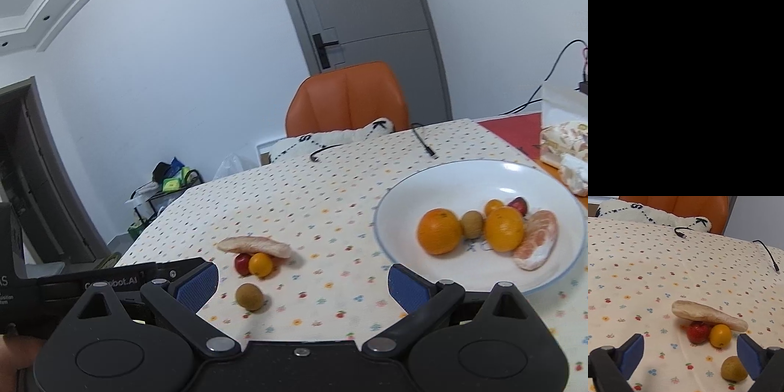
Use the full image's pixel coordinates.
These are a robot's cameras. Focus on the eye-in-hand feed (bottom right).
**Question:** how far away is the small orange fruit at [720, 336] from the camera in this shot
Measure in mm.
**Answer:** ~229 millimetres

**Question:** Do you know how wide the small orange fruit at [720, 336] is, in mm?
**Answer:** ~24 millimetres

**Question:** Which would the camera see as farther away: the white cushion at [653, 214] or the pale long root at [709, 314]?
**Answer:** the white cushion

